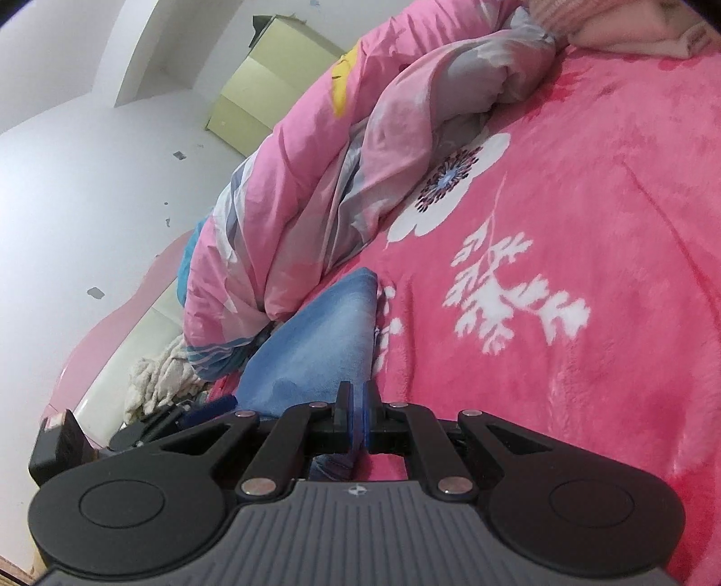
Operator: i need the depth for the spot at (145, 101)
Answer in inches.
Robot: 77
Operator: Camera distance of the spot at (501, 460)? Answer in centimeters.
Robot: 6
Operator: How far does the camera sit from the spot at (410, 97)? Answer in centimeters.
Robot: 42
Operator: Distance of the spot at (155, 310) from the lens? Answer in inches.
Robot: 52
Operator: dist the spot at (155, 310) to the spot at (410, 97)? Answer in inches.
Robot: 54
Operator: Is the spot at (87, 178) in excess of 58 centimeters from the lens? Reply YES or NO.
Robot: YES.
